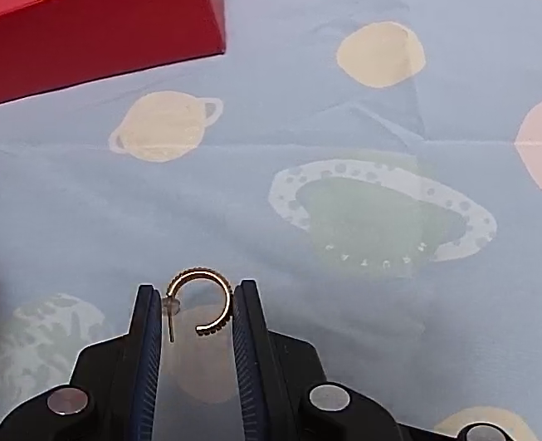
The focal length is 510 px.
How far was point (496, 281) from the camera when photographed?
0.147m

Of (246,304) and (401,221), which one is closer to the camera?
(246,304)

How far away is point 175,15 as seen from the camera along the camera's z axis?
180mm

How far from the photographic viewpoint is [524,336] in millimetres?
139

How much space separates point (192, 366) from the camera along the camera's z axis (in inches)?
5.94

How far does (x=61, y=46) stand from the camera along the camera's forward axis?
186 mm

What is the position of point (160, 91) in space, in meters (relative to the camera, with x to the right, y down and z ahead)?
(-0.044, -0.052, 0.199)

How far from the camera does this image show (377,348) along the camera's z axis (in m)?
0.146

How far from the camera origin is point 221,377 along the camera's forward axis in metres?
0.149

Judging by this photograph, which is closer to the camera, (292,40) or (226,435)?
(226,435)

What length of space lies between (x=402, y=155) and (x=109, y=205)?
0.105 meters

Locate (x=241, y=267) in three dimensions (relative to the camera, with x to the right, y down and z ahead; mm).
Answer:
(-9, 15, 162)

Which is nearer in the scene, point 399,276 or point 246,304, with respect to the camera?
point 246,304

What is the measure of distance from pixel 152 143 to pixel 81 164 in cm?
3.0

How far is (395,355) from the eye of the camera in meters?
0.144

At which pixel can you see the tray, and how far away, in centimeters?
(46, 83), 20.5 centimeters

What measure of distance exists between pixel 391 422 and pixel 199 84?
0.156m

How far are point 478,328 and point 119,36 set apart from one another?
16.5cm
